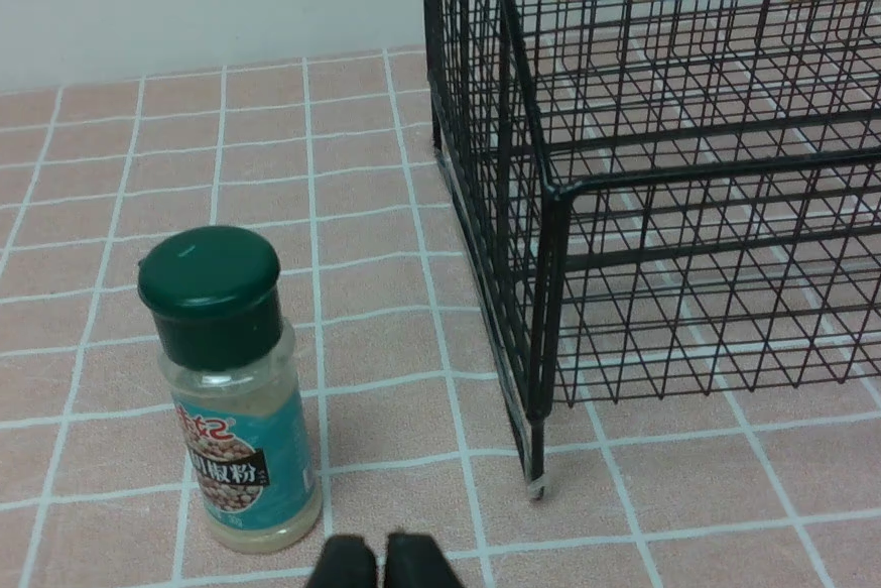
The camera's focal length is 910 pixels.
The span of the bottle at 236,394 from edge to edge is 3.4 cm.
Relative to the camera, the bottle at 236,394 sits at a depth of 23.7 cm.
